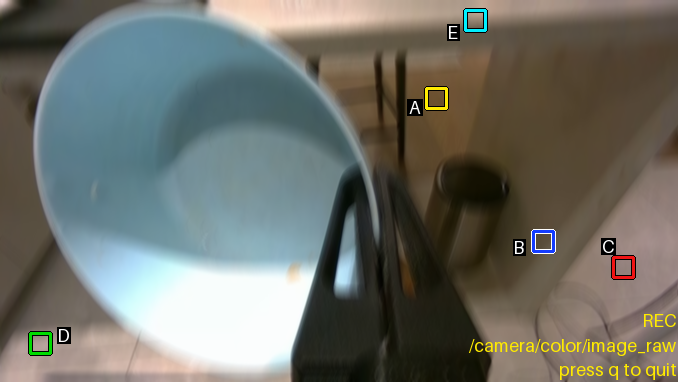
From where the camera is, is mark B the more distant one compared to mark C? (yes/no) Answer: no
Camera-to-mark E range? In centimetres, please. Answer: about 44 centimetres
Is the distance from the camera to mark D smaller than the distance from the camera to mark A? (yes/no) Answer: yes
